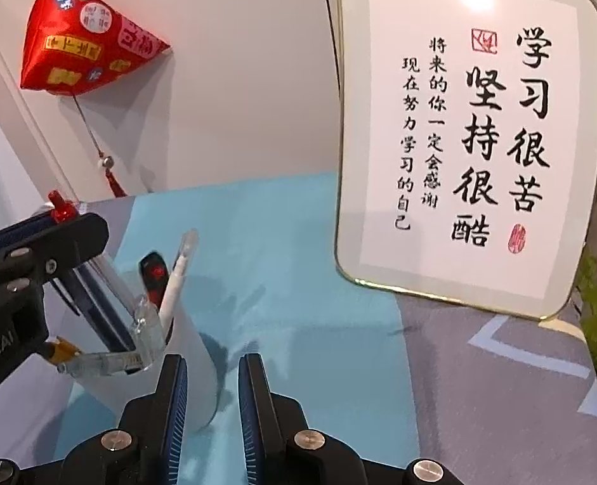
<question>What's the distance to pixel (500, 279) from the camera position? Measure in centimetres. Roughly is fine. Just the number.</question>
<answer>26</answer>
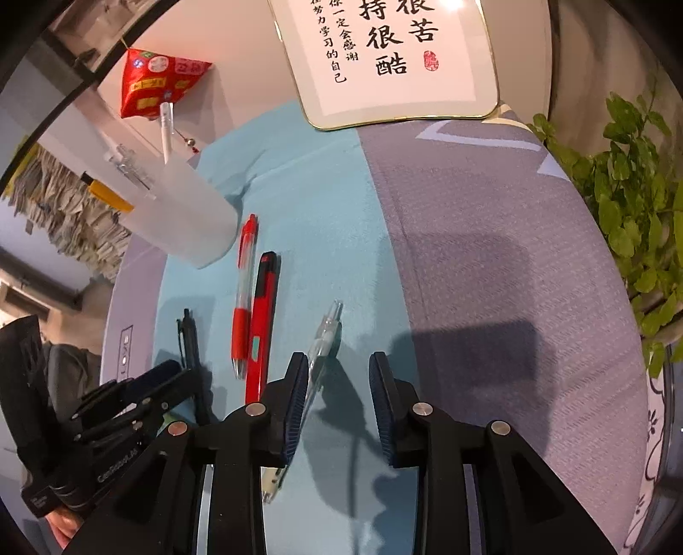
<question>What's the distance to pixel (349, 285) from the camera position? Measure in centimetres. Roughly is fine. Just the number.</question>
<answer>16</answer>
